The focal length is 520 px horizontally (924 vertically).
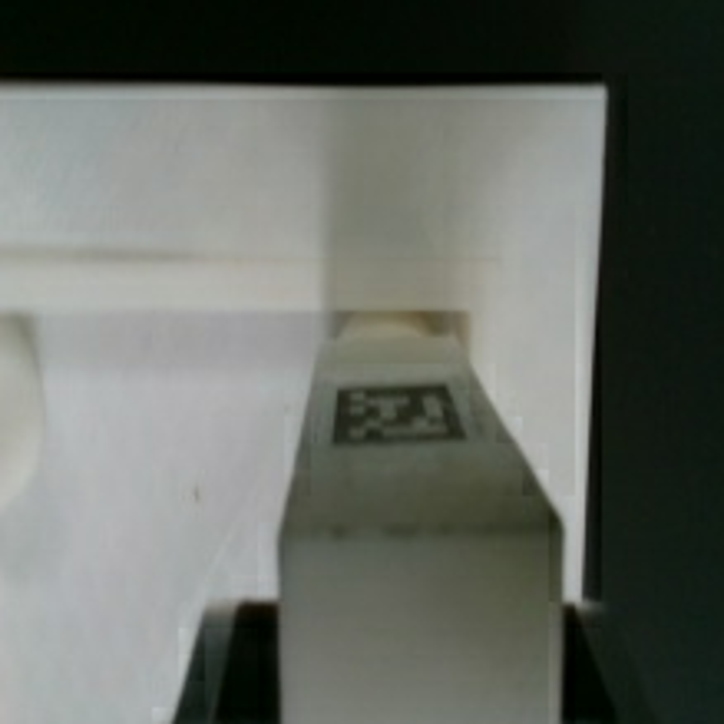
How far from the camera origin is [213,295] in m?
0.139

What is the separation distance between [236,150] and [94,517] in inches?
3.05

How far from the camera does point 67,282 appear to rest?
141 mm

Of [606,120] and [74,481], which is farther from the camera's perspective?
[74,481]

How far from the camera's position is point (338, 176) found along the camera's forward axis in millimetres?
129

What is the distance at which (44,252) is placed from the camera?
138mm

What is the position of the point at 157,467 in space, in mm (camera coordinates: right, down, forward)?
(-59, 17, 152)

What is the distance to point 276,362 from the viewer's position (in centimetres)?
14.5

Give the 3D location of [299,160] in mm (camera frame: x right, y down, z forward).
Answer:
(-15, -28, 128)

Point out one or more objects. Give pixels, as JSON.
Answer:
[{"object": "square marker tag", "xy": [398, 414]}, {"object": "leg", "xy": [404, 540]}]

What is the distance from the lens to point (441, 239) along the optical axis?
13.1 centimetres

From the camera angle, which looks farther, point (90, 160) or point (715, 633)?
point (715, 633)

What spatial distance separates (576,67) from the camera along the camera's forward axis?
0.131m

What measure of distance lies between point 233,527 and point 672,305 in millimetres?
127

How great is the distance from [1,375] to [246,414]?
68 mm

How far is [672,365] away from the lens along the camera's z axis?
141mm

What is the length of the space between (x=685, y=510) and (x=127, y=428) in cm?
15.9

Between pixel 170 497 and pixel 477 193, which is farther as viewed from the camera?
pixel 170 497
